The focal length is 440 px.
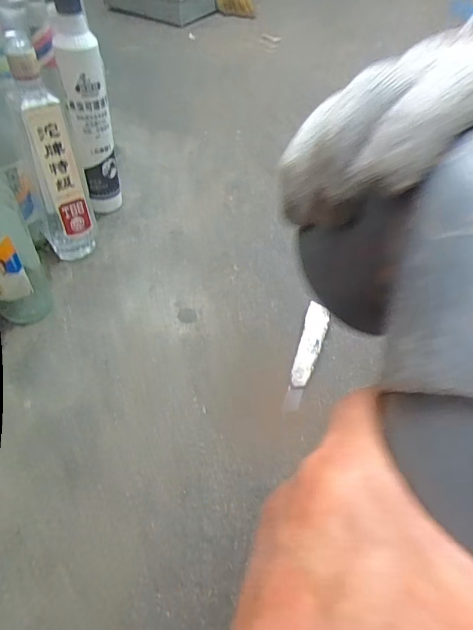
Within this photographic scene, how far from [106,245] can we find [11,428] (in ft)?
1.038

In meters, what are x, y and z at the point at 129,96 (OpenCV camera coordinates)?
(-0.253, -0.514, 1.029)

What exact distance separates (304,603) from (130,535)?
1.197 feet

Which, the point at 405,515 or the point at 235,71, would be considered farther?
the point at 235,71

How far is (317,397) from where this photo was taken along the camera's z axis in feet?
1.732

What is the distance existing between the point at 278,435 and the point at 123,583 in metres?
0.211

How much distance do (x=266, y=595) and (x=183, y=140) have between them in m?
0.950

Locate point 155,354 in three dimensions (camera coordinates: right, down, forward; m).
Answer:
(-0.104, 0.051, 0.561)

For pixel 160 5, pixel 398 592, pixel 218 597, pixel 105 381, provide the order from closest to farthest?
pixel 398 592 → pixel 218 597 → pixel 105 381 → pixel 160 5

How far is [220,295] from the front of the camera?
25.07 inches

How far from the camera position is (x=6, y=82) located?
0.554m

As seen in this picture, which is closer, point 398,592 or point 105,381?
point 398,592

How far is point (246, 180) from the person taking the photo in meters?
0.843

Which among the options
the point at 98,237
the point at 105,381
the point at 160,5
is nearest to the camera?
the point at 105,381

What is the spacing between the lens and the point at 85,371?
1.758ft

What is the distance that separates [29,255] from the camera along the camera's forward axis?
0.566m

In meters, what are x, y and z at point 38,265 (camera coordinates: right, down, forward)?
(-0.265, -0.066, 0.582)

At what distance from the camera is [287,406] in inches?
20.50

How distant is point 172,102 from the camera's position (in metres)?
1.029

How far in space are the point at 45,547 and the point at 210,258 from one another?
0.436m

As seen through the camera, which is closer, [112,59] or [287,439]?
[287,439]

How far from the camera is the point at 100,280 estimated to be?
0.635m

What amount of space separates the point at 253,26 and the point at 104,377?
1.536 m
